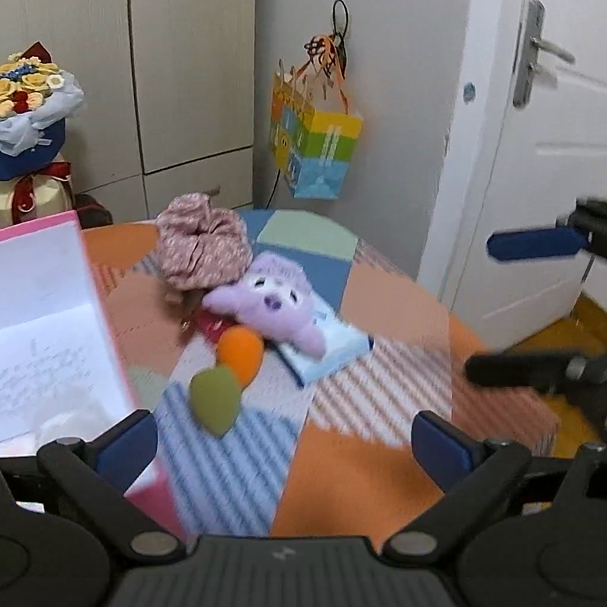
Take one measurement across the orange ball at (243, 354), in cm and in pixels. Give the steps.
Real size ≈ 4.2 cm
Edges: (222, 333), (258, 369)
Apparent size = √((258 - 222)² + (369 - 333)²) = 51 px
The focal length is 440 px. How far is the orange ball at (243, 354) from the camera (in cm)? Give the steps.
Depth = focal length × real size / apparent size = 440 × 4.2 / 51 = 36.2 cm
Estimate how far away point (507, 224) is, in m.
0.902
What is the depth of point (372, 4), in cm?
69.0
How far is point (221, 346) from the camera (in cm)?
36.3
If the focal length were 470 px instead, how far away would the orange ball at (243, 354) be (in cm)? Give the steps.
Depth = focal length × real size / apparent size = 470 × 4.2 / 51 = 38.7 cm
